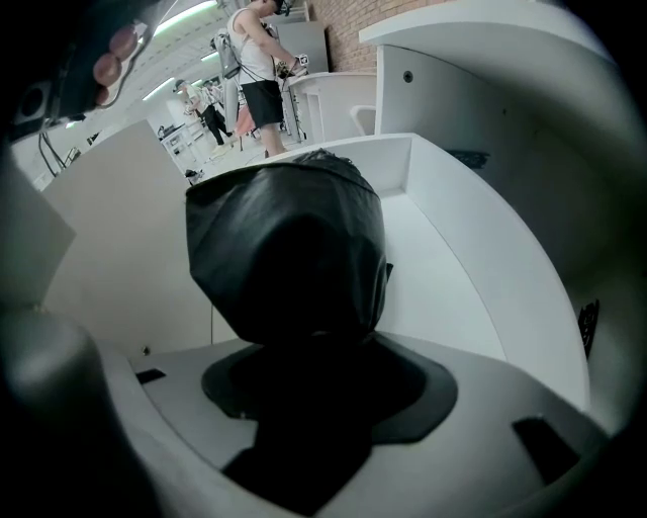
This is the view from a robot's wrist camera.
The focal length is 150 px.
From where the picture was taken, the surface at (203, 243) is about 6 centimetres away.
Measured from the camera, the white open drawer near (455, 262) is 14 centimetres away.
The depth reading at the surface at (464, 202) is 11 centimetres.
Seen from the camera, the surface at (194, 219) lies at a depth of 6 centimetres.
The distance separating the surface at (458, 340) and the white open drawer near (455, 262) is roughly 8 centimetres.
